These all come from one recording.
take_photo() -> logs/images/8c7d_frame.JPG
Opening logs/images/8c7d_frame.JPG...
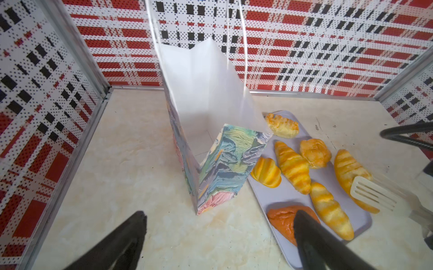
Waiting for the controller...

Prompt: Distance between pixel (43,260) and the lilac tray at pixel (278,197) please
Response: 50.8 centimeters

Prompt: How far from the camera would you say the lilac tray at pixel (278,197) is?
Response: 40.1 centimeters

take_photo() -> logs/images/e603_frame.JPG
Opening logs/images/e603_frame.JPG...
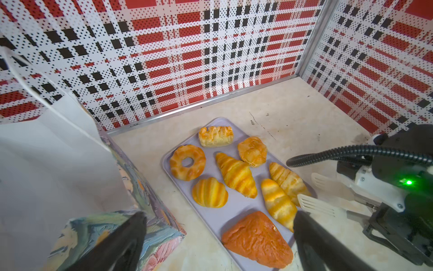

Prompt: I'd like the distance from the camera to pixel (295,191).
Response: 38.2 centimeters

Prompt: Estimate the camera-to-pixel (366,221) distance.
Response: 27.3 centimeters

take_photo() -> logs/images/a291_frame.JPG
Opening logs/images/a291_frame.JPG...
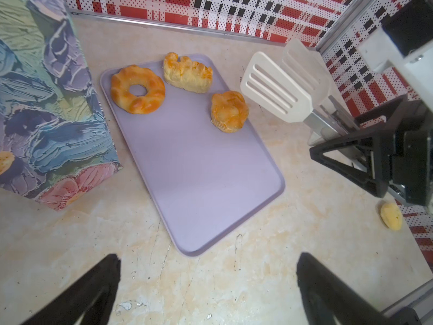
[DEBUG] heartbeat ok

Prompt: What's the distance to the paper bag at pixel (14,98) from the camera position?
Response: 12.5 centimeters

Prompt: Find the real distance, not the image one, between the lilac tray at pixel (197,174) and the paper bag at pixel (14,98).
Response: 26.5 centimeters

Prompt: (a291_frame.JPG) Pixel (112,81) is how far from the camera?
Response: 34.2 centimeters

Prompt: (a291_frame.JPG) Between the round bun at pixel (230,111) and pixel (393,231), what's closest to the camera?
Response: the round bun at pixel (230,111)

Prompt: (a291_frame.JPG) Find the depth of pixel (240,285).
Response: 31.8 centimeters

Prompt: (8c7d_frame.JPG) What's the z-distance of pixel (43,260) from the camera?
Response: 29.0 centimeters

